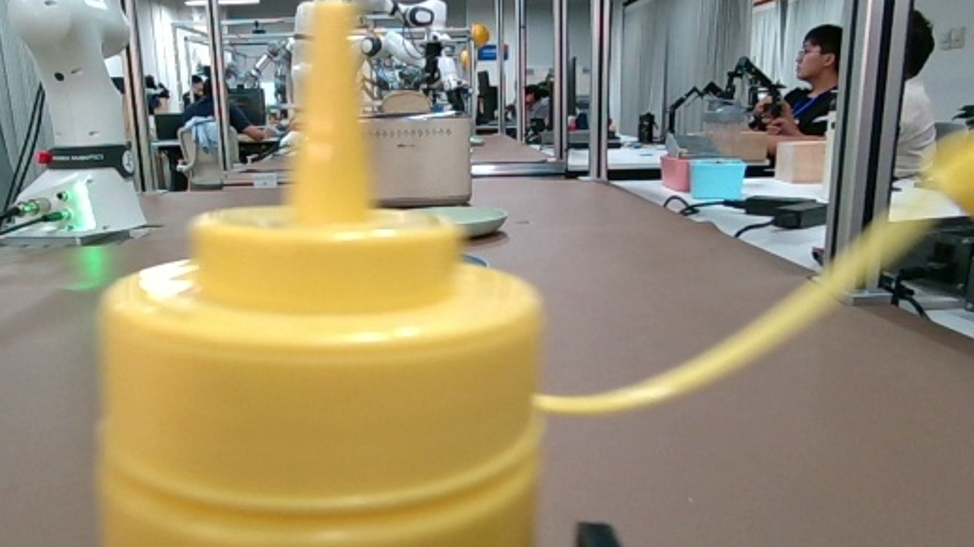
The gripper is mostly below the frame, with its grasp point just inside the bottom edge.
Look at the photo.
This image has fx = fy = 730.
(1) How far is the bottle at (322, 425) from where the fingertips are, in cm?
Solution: About 9 centimeters.
